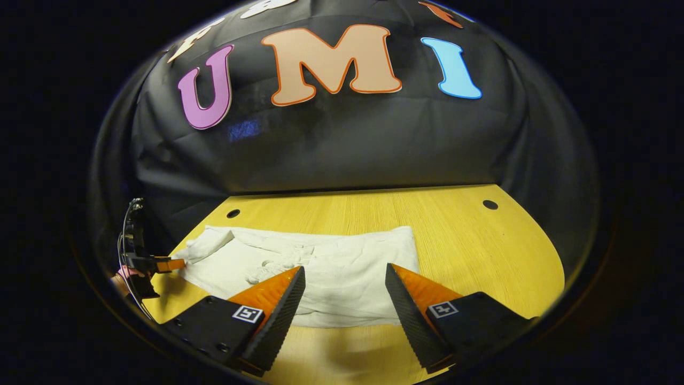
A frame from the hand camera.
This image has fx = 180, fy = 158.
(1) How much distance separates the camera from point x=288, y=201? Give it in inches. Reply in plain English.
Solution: The depth is 21.0 inches.
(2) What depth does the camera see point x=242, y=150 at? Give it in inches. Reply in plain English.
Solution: Somewhere near 17.0 inches.
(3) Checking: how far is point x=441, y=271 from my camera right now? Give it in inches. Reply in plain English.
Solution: That's 9.8 inches.
